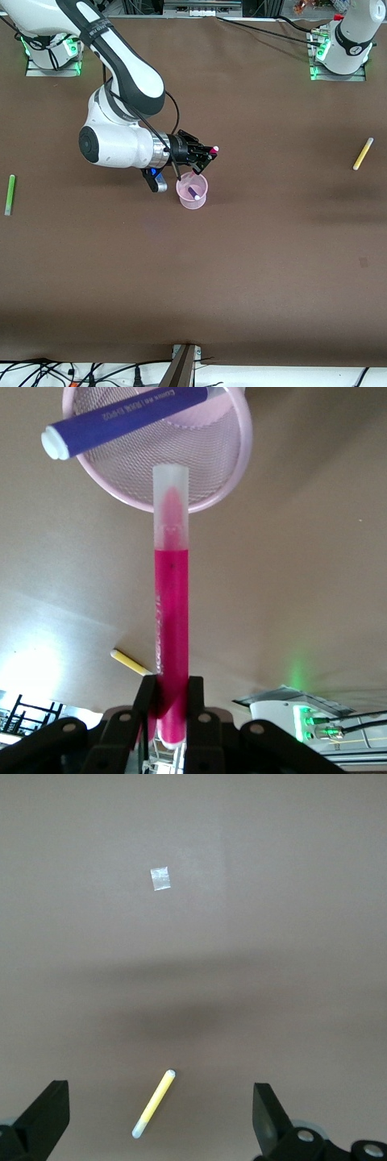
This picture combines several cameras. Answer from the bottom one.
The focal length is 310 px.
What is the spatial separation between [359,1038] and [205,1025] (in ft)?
0.810

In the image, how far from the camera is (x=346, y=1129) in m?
0.541

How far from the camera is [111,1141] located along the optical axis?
52.8 cm

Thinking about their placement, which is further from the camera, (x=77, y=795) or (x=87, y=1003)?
(x=87, y=1003)

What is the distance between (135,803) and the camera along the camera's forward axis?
41.4cm

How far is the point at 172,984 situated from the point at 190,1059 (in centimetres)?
12.8

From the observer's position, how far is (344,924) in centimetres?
46.3

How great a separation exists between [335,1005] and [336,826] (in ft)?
0.849

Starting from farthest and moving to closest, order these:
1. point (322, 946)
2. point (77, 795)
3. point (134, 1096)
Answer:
point (134, 1096) → point (322, 946) → point (77, 795)

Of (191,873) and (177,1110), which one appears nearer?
(191,873)

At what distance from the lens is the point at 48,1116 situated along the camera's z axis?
12.5 cm

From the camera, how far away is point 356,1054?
0.510m

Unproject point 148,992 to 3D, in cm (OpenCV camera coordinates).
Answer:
(-6.8, 3.7, 47.3)

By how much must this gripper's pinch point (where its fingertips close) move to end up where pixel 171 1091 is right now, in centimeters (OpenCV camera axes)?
(-2.0, 14.0, 34.8)

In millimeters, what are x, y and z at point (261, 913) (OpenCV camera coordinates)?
(98, -78, 454)

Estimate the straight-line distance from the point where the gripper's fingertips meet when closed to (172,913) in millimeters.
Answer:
319

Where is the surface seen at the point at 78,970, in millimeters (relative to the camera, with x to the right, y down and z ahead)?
(-172, 6, 461)

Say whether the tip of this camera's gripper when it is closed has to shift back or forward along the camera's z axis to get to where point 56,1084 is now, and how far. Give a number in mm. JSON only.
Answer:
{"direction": "back", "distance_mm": 23}

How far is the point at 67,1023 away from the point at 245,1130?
0.348 m

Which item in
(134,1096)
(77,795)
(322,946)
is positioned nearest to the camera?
(77,795)

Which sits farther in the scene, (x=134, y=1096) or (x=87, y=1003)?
(x=134, y=1096)

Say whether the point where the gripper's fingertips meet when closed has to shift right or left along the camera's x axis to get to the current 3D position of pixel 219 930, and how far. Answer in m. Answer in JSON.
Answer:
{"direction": "right", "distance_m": 0.053}

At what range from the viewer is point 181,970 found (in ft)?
1.534

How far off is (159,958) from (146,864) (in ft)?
0.441

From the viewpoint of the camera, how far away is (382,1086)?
1.721 ft

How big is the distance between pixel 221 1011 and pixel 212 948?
99mm

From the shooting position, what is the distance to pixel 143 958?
1.514ft
